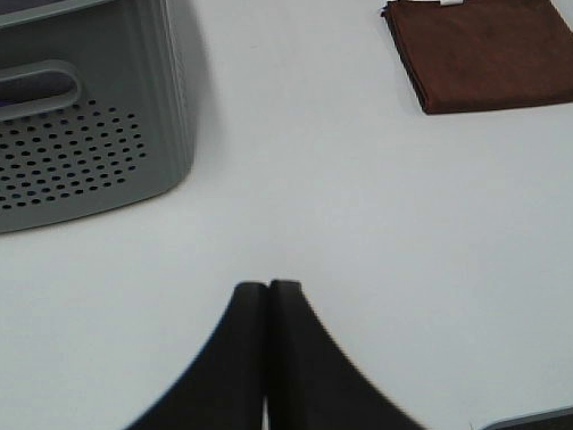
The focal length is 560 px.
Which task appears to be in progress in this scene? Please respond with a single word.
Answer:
Tidying
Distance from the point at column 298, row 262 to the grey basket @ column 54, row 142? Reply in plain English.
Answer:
Between the grey basket @ column 54, row 142 and the point at column 298, row 262, the distance is 19.0 cm.
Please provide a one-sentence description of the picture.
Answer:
A dark gripper is positioned above a white surface that holds a grey perforated basket at the upper left and a folded brown cloth at the upper right.
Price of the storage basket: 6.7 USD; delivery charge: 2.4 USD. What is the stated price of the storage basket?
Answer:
6.7 USD
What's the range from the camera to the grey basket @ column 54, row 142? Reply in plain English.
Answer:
The grey basket @ column 54, row 142 is at a depth of 36.8 cm.
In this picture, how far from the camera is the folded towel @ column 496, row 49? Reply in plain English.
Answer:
The folded towel @ column 496, row 49 lies at roughly 53.8 cm from the camera.
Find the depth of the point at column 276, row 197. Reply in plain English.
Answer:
The depth of the point at column 276, row 197 is 45.4 cm.
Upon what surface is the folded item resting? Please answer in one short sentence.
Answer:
The folded brown cloth is on the white tabletop.
